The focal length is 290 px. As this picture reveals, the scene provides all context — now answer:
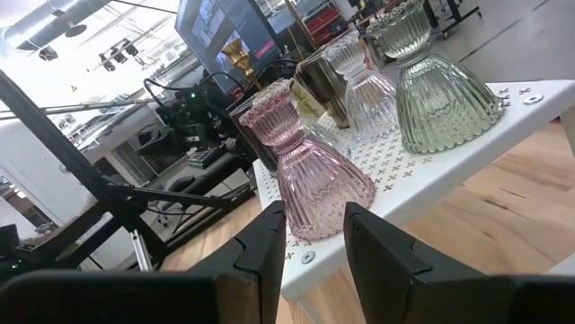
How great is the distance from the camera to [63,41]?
3910mm

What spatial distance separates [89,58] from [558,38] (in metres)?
5.27

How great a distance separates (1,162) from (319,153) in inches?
190.76

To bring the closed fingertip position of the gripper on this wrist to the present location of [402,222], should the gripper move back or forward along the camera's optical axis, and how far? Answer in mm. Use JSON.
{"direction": "forward", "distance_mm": 62}

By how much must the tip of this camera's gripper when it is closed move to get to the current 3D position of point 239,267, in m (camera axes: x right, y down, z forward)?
(-0.020, 0.003, -0.050)

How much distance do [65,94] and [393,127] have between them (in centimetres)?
504.9

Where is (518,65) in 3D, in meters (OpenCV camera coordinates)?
(1.861, -0.785, 2.327)

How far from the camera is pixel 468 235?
0.29 metres

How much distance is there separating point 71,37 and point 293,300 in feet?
16.77

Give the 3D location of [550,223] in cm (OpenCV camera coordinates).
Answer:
(22.9, 5.3, 25.3)

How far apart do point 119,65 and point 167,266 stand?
446.9 centimetres

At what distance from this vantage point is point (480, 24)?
12.719 ft

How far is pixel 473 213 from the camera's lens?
0.31 meters

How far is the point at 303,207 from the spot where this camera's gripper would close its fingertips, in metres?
0.08

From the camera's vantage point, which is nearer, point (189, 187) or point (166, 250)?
point (166, 250)

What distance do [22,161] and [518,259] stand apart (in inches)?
192.80

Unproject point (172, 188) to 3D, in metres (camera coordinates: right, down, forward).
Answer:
(-0.411, 0.092, 1.037)

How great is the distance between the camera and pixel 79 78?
159.88 inches

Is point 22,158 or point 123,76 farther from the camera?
point 123,76

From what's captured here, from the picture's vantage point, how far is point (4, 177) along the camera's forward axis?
11.586 feet

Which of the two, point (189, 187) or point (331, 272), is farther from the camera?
point (189, 187)

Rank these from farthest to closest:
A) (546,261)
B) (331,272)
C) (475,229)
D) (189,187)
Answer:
(189,187)
(475,229)
(546,261)
(331,272)

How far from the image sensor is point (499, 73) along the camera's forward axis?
2406mm

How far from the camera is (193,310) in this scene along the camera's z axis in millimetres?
36

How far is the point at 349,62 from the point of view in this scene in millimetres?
267

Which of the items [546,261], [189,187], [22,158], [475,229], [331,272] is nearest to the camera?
[331,272]

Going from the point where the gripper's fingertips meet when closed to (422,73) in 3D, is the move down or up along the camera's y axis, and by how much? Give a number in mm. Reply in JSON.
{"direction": "up", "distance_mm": 78}
